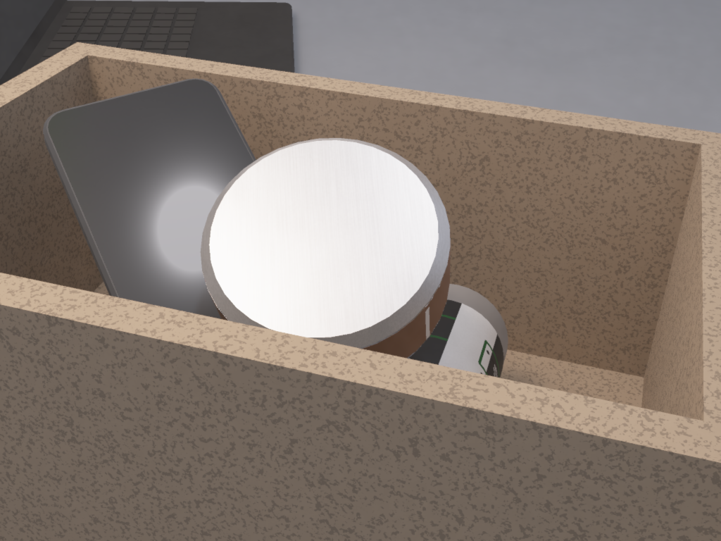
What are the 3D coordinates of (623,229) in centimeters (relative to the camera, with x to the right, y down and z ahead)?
(11.1, -1.7, 39.6)

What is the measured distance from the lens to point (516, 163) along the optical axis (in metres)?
0.396

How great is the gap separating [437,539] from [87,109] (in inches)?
8.78

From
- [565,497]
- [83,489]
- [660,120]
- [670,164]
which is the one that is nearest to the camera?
[565,497]

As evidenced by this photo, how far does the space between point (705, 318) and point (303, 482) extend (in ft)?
0.403

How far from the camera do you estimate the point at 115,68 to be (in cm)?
43.0

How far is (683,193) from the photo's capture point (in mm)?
381

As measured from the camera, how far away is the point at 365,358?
245 mm

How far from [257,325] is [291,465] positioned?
56 millimetres

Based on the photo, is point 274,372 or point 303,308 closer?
point 274,372

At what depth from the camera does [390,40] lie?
0.832m

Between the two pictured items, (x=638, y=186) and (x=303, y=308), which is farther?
(x=638, y=186)

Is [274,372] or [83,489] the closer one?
[274,372]

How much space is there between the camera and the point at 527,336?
43.8 centimetres

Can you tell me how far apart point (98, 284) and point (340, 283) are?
0.217 metres

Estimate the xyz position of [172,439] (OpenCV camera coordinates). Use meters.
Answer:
(-0.054, 0.049, 0.268)

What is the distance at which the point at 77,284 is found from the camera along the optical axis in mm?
459

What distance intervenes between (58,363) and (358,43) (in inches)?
23.91

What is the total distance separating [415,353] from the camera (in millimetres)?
344

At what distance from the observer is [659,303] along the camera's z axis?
0.409m

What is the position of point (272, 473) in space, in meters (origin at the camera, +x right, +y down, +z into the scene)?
(-0.025, 0.057, 0.263)

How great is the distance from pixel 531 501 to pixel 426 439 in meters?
0.031

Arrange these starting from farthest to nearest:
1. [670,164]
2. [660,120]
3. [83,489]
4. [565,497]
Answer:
[660,120] → [670,164] → [83,489] → [565,497]
